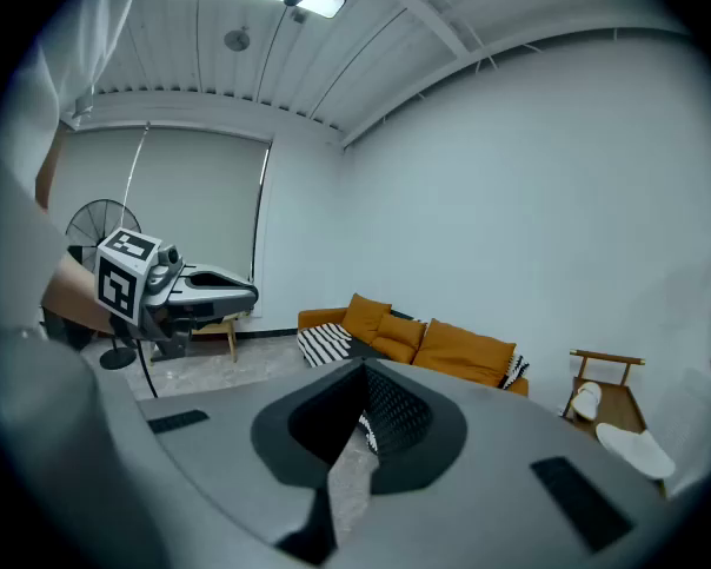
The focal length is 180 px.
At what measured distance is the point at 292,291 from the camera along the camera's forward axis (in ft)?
7.463

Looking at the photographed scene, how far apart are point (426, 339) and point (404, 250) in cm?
77.1

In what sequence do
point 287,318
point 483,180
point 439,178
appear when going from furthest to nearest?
point 287,318 → point 439,178 → point 483,180

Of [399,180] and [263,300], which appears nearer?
[399,180]

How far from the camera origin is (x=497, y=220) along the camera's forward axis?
34.14 inches

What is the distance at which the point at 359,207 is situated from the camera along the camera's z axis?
2.055 meters

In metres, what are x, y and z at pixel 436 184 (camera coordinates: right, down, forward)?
(0.644, -0.803, 1.225)

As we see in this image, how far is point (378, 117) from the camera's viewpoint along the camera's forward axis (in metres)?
1.609

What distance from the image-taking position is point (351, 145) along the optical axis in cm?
231.4

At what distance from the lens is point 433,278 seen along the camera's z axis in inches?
49.52

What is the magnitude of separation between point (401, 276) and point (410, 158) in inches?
45.02

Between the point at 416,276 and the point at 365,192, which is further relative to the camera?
the point at 365,192

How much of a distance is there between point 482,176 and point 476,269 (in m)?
0.646

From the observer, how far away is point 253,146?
183.5 centimetres

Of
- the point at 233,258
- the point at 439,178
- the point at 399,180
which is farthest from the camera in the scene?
the point at 233,258

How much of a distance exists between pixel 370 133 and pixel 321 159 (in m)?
0.780

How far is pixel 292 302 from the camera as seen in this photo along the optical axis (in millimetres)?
2293

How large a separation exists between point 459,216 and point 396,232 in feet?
1.982

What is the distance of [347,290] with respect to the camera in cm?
216.7

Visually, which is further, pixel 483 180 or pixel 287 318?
pixel 287 318

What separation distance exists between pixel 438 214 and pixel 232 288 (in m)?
1.398

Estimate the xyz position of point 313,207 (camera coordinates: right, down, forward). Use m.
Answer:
(-0.578, -1.042, 2.282)

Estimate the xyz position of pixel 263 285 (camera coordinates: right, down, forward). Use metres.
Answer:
(-1.145, 0.021, 2.079)
